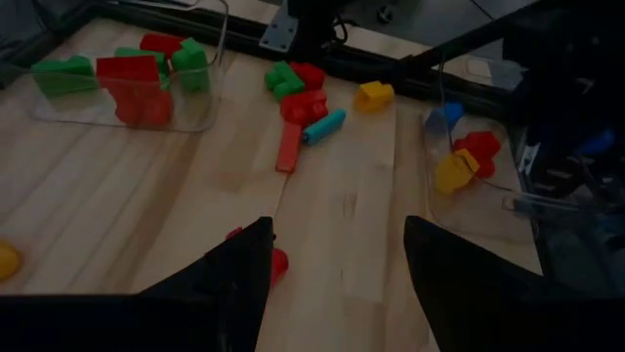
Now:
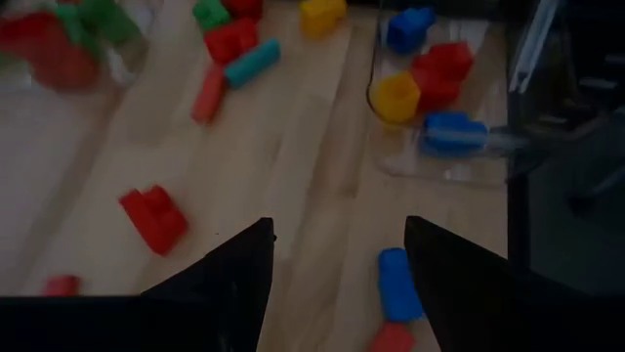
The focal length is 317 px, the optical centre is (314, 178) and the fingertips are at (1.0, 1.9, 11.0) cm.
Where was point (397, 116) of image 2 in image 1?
[459, 183]
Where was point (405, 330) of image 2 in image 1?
out of view
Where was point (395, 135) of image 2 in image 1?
[450, 199]
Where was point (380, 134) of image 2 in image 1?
[437, 197]
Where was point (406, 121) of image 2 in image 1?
[461, 188]
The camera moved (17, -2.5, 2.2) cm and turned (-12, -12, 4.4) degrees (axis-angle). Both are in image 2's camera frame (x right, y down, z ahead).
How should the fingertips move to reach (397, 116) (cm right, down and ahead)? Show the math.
Match in image 1: (459, 183)
Lens distortion: small
With the camera's turn undone = (459, 183) rotated by (12, 12, -4.4) degrees = (552, 96)
Parallax in x = 552 - 397 = 155 px
Pixels from centre = 552 - 314 = 238 px
Depth = (focal length * move right - pixels from centre * move ahead) / parallax = (317 * 17 - 238 * 2.2) / 155 = (5389 - 523.6) / 155 = 4865.4 / 155 = 31.4 cm
Right of the camera = (x - centre x) * depth / focal length = (397 - 314) * 31.4 / 317 = 8.2 cm
Down from the camera = (y - centre y) * depth / focal length = (116 - 178) * 31.4 / 317 = -6.1 cm
Offset = (right, down, depth) - fingertips = (8.2, -6.1, 31.4) - (1.0, 1.9, 11.0) = (7.2, -8.0, 20.4) cm
Between the fingers? no
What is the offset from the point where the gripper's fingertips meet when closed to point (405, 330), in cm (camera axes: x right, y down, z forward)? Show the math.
Match in image 1: out of view, so can't triangulate
Estimated depth: about 26.2 cm
Right of the camera: about 7.6 cm
Down from the camera: about 12.7 cm
Offset = (right, down, depth) - fingertips = (7.6, 12.7, 26.2) - (1.0, 1.9, 11.0) = (6.6, 10.8, 15.2) cm
Between the fingers? no
